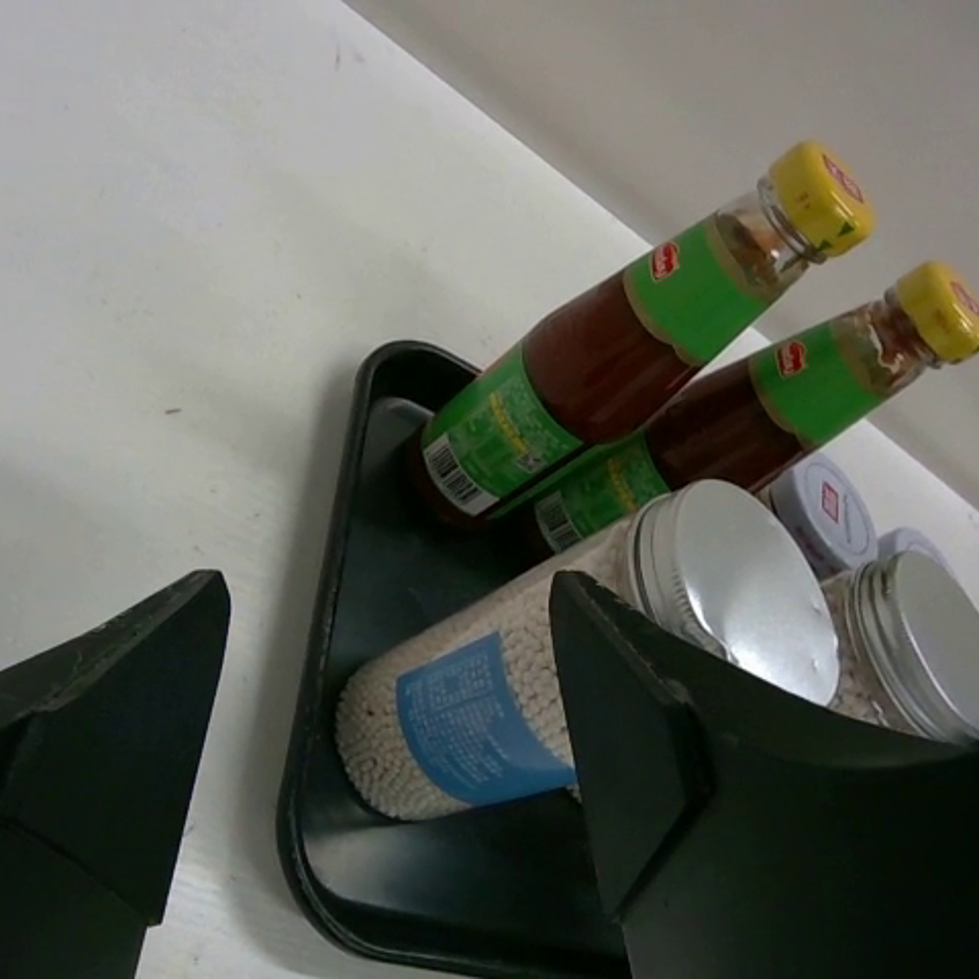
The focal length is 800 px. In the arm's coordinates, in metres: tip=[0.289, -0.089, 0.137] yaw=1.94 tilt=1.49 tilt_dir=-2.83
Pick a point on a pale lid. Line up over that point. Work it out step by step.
Pale lid: at (718, 572)
Spot straight below the gripper: (151, 750)
Offset right in the image ≈ 0.070 m
Offset up in the image ≈ 0.014 m
Image right, in the arm's axes = (cos(yaw), sin(yaw)) = (cos(1.94), sin(1.94)) = (-0.361, 0.933)
Image up, in the arm's axes = (-sin(yaw), cos(yaw)) = (-0.933, -0.361)
Move = offset right × image right + offset up × image up = 0.070 × (-0.361, 0.933) + 0.014 × (-0.933, -0.361) = (-0.038, 0.060) m
New position = tip + move = (0.289, -0.089) + (-0.038, 0.060) = (0.251, -0.029) m
Length of the move = √((-0.038)² + 0.060²) = 0.071 m
Already lined up (within 0.02 m)? 0.071 ≥ 0.02, so no
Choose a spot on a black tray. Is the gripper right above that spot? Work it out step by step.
Black tray: at (482, 892)
Spot straight below the gripper: (151, 750)
Offset right in the image ≈ 0.123 m
Offset up in the image ≈ -0.028 m
Image right, in the arm's axes = (cos(yaw), sin(yaw)) = (cos(1.94), sin(1.94)) = (-0.361, 0.933)
Image up, in the arm's axes = (-sin(yaw), cos(yaw)) = (-0.933, -0.361)
Move = offset right × image right + offset up × image up = 0.123 × (-0.361, 0.933) + (-0.028) × (-0.933, -0.361) = (-0.018, 0.125) m
New position = tip + move = (0.289, -0.089) + (-0.018, 0.125) = (0.271, 0.036) m
Length of the move = √((-0.018)² + 0.125²) = 0.126 m
Lined up (within 0.02 m)? 0.126 ≥ 0.02, so no
